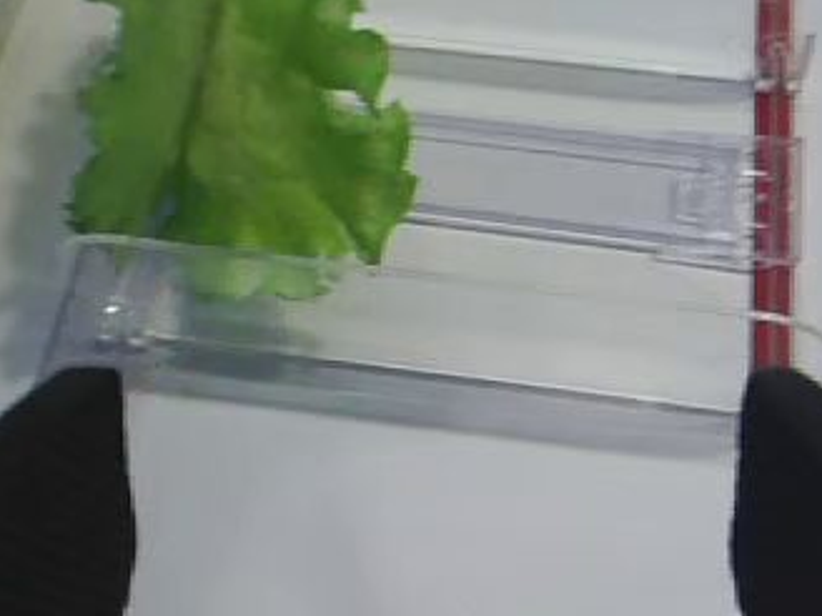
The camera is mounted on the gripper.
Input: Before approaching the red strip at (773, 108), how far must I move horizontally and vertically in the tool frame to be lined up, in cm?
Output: 9.7 centimeters right and 4.3 centimeters down
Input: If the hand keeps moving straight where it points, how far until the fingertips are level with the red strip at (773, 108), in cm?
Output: 22.9 centimeters
